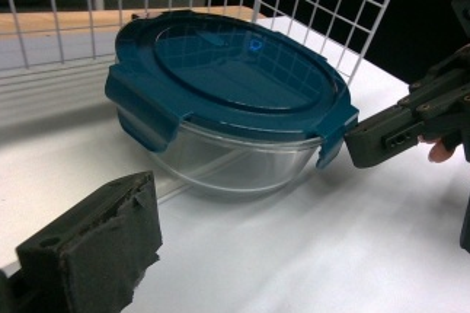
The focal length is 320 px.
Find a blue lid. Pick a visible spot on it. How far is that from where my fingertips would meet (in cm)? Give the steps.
Where the fingertips would meet: pixel (309, 192), depth ≈ 11.2 cm
Blue lid: pixel (242, 69), depth ≈ 20.9 cm
Ahead = object depth − fingertip depth = 20.9 − 11.2 = 9.7 cm
Right of the fingertips ≈ -3.5 cm
Down from the fingertips ≈ -7.6 cm
Straight-line distance = √(ahead² + right² + down²) = √(9.7² + (-3.5)² + (-7.6)²) = 12.8 cm
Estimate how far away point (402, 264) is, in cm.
22.8
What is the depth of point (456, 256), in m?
0.25
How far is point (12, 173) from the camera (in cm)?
17.2
